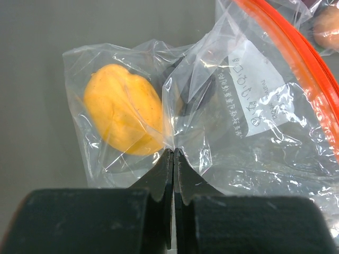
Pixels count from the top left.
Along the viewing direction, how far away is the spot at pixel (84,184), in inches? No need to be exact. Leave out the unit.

8

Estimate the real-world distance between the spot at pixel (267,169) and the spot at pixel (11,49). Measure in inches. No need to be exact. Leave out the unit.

11

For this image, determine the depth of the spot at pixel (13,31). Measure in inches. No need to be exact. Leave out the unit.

8

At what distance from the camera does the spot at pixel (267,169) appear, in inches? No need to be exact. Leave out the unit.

9

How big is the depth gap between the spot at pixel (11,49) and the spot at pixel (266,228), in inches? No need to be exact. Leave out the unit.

7

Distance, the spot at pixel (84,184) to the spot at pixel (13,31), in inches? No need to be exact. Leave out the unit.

7

